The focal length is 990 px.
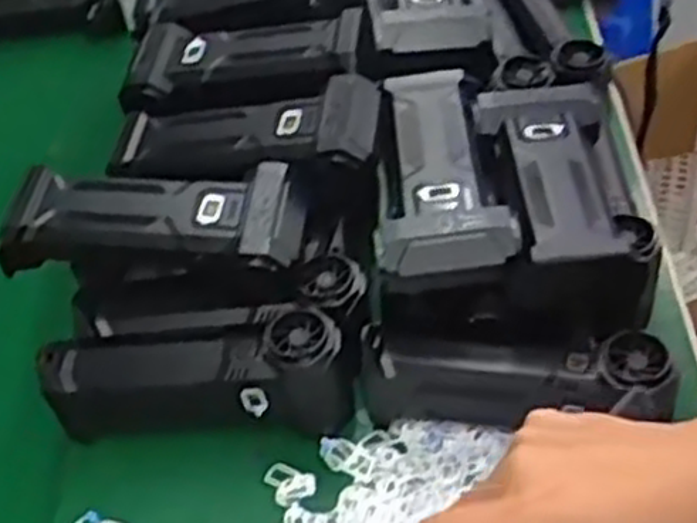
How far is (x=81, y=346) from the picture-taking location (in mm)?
526

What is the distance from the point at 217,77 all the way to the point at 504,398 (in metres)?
0.27

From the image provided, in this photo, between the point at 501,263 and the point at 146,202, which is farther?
the point at 146,202

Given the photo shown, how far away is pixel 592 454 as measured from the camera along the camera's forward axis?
14.76 inches

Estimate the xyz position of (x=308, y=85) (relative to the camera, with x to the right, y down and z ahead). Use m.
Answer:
(-0.023, -0.104, 0.585)

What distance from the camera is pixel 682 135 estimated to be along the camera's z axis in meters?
1.26

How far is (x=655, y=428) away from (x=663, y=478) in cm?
3.1

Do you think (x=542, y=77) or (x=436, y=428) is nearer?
(x=436, y=428)

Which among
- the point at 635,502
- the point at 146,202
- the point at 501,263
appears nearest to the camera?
the point at 635,502

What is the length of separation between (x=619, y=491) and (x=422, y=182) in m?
0.21

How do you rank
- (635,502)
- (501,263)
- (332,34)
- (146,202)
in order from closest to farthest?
(635,502) < (501,263) < (146,202) < (332,34)

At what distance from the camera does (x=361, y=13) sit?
62.0cm

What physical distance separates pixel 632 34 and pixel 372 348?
1437mm

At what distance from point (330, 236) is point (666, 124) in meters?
0.83

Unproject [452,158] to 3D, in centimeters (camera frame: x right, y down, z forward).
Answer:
(5.5, -5.5, 52.4)

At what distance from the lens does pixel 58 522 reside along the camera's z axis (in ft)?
1.72

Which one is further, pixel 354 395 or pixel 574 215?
pixel 354 395

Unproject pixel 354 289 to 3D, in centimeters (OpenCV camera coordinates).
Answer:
(0.3, 1.5, 52.3)

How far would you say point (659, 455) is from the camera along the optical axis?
1.239 feet

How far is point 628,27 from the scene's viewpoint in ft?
5.74

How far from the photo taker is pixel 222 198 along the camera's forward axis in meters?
0.53

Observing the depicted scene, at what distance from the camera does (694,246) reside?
1.36m

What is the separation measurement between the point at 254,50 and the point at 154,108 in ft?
0.24
